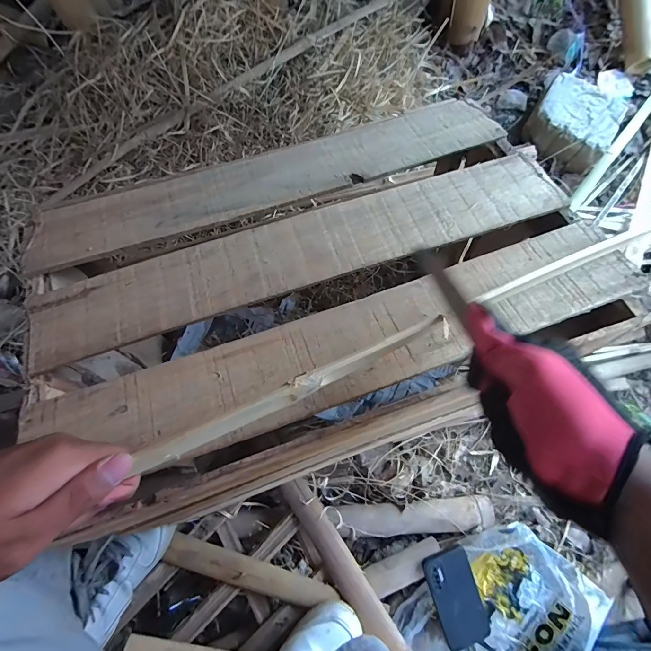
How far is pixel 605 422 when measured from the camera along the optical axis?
0.184m

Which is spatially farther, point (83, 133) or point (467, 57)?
point (467, 57)

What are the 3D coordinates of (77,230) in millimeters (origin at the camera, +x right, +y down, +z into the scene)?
(-282, -109, 395)

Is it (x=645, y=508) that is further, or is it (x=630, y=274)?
(x=630, y=274)

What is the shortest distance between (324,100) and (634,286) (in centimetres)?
71.5

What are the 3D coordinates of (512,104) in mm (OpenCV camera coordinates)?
(518, -612, 932)

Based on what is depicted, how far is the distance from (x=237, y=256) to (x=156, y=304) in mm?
95

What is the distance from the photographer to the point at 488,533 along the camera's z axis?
61.5 centimetres

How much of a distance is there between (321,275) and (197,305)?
0.421 ft

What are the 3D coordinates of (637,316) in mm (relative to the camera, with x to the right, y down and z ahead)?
(302, -9, 326)

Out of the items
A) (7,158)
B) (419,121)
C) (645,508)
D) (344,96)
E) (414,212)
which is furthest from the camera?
(7,158)

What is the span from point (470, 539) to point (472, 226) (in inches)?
21.89

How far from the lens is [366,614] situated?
0.511 m

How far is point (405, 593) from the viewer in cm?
60.9

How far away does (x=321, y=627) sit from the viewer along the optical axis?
48.3 cm

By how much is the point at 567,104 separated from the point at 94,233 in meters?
1.056

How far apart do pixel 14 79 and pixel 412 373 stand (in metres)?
1.364

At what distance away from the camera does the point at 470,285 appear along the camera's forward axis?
1.128ft

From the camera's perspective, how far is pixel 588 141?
802mm

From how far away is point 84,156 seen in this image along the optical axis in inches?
31.57

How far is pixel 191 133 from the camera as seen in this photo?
78.1 cm

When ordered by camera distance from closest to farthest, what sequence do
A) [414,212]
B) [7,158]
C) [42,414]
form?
[42,414] → [414,212] → [7,158]
